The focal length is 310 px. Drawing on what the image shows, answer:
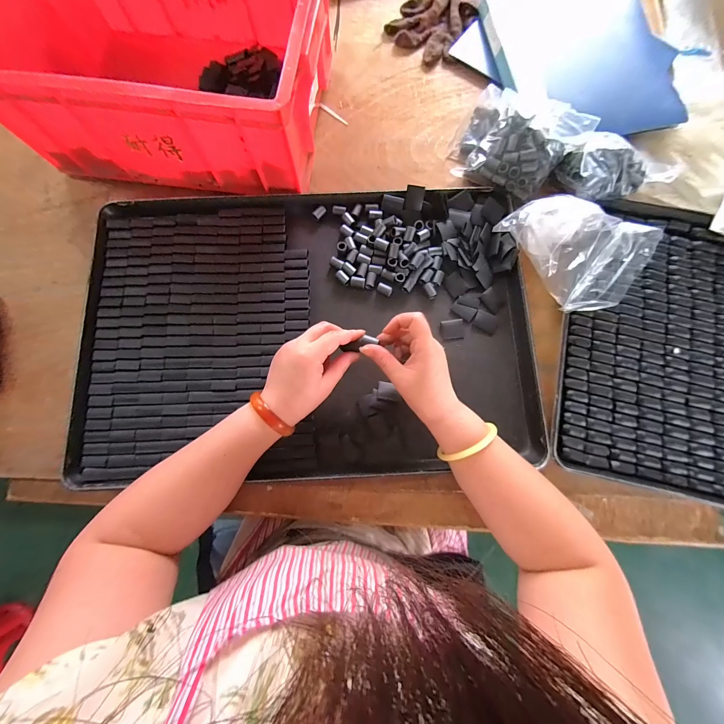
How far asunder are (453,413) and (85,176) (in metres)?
0.652

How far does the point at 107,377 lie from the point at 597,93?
0.825m

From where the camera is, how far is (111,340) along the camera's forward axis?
16.09 inches

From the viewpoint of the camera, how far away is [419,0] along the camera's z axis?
0.536 metres

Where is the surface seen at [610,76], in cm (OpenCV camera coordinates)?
(39.0, -44.9, 48.1)

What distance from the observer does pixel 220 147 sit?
399mm

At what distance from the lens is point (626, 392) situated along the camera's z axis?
40.0cm

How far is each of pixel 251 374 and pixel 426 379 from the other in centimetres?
23.1

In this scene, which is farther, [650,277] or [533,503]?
[650,277]

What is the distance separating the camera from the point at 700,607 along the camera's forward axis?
106.8 cm

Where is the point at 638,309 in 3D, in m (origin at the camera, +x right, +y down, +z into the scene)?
(0.382, -0.073, 0.423)

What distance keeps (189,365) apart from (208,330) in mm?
52

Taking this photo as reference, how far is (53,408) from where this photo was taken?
1.347 ft

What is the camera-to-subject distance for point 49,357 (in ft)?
1.391

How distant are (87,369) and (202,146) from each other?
329mm

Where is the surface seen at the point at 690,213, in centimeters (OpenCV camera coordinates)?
(47.8, -21.7, 44.6)

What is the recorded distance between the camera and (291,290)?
42.4 centimetres

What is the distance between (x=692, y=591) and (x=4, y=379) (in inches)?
76.20

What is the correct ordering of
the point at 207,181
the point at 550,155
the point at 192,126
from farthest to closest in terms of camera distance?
the point at 207,181 > the point at 550,155 > the point at 192,126

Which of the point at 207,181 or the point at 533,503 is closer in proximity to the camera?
the point at 533,503

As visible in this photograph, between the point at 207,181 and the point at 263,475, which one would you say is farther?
the point at 207,181

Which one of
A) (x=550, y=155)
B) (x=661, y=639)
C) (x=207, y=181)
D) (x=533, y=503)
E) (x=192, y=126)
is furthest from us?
(x=661, y=639)

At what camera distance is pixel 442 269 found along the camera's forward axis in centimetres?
44.4
